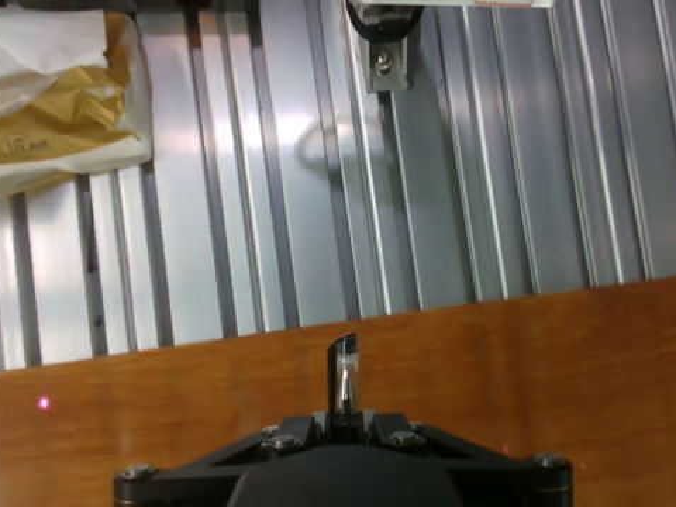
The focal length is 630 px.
Q: How long would a straight line from point (x=620, y=486) to point (x=369, y=273) be (centimetres)? Digits only.
A: 21
Q: How long would a straight line from point (x=590, y=178) to point (x=649, y=300) be (centimetres)? Digits only.
A: 9
Q: How long would a straight line from point (x=603, y=331) to point (x=366, y=30) be (centimetres)? Digits only.
A: 25
Q: Work out how far point (x=293, y=280) is from the camera's viewpoint. Give it in centimetres. Digits only.
A: 41
Q: Please tell me the depth of point (x=603, y=331) as seen from the camera. Give it in centimetres. Digits only.
A: 41
